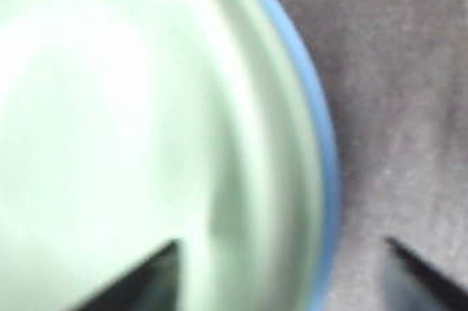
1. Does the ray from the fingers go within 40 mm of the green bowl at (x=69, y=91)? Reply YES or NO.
NO
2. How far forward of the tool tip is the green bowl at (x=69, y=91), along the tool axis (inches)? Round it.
about 2 in
